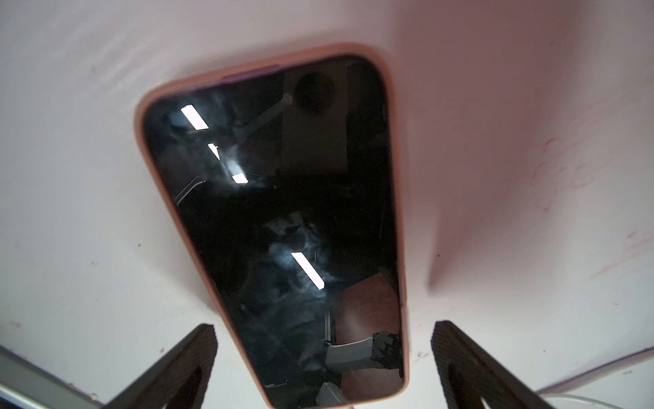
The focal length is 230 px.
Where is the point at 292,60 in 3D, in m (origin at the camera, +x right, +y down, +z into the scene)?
(-0.010, -0.039, 0.067)

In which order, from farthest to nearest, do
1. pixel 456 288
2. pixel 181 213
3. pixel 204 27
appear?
pixel 456 288 → pixel 181 213 → pixel 204 27

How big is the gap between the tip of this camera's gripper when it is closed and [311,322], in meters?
0.012

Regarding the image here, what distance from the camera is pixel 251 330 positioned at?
0.106m

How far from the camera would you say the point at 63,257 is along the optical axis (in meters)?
0.088

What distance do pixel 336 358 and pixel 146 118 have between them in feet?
0.396

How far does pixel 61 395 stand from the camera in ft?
0.387

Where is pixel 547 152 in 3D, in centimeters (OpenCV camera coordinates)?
(8.3, -1.7, 8.6)

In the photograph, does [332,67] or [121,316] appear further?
[121,316]

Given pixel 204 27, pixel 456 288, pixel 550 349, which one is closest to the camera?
pixel 204 27

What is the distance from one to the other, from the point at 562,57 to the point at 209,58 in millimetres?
110

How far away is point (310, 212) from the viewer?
87 mm

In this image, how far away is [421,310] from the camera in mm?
113

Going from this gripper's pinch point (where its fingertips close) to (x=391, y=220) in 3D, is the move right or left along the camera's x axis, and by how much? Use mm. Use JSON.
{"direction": "right", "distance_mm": 26}

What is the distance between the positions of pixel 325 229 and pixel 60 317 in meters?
0.122

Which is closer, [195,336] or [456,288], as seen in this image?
[195,336]

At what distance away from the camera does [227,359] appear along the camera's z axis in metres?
0.117

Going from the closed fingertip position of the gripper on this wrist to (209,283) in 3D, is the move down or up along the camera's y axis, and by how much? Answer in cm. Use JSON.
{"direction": "up", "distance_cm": 1.9}

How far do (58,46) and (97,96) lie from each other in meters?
0.013

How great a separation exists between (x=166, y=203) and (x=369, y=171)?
0.074 metres

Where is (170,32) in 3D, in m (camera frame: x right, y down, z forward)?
(-0.043, -0.044, 0.063)

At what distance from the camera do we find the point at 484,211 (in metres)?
0.094

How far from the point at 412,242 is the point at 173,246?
97 mm

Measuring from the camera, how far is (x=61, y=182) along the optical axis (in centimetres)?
7.7

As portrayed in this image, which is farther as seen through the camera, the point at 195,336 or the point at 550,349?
the point at 550,349

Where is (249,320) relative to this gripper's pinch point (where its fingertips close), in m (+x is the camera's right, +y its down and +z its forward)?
(-0.034, 0.000, 0.009)

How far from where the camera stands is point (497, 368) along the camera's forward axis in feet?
0.221
